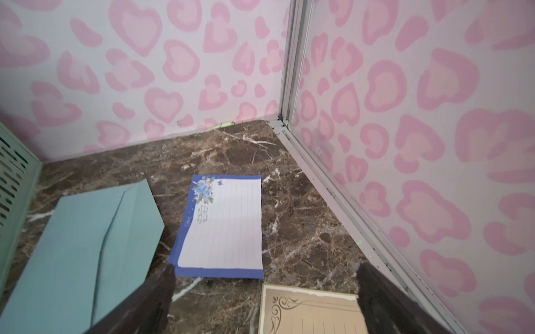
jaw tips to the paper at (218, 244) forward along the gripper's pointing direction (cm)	12.4
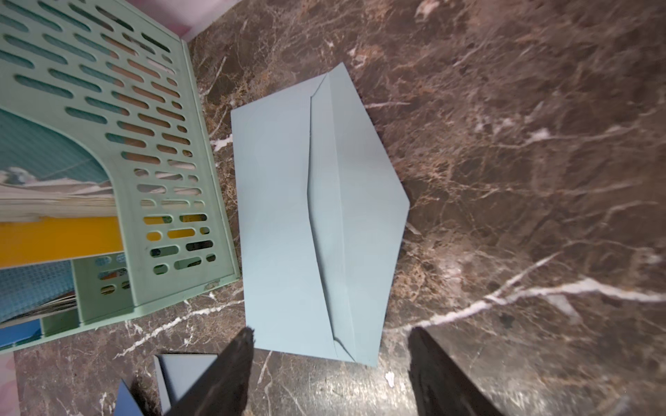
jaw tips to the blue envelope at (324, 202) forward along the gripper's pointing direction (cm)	11.5
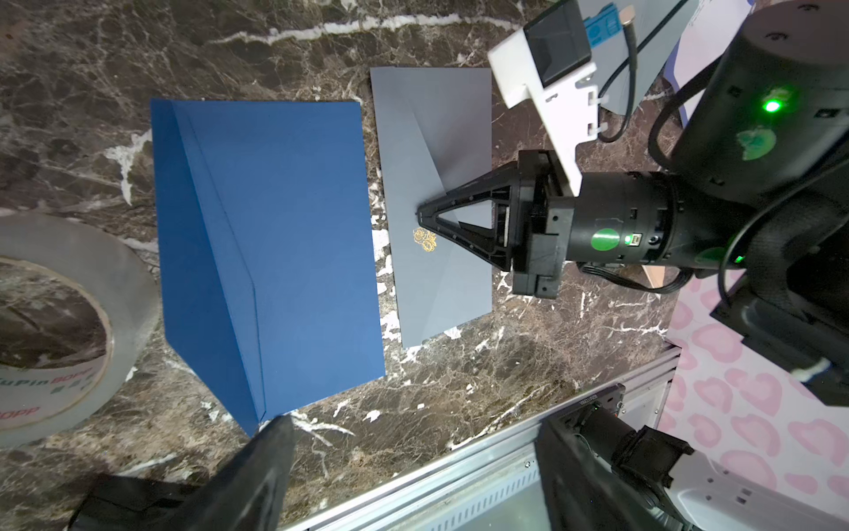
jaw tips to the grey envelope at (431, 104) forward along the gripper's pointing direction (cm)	20.2
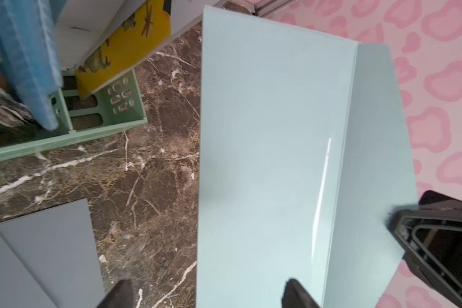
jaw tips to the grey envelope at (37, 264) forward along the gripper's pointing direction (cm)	12.7
